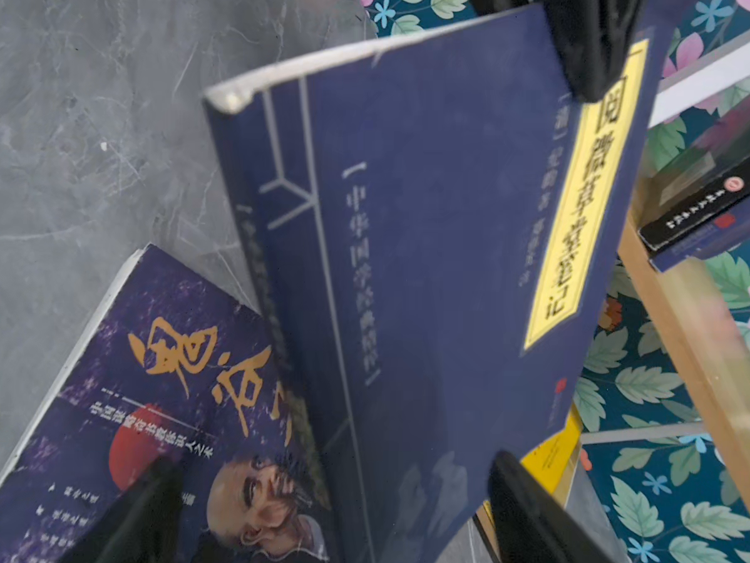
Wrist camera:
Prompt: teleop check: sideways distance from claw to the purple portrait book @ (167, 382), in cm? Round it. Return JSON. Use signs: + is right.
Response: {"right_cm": -8}

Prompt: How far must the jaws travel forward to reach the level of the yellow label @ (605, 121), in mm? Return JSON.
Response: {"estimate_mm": 55}

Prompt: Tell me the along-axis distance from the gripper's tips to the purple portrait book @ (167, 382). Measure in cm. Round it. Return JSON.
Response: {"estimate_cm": 10}

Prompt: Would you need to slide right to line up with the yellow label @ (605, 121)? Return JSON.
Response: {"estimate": true}

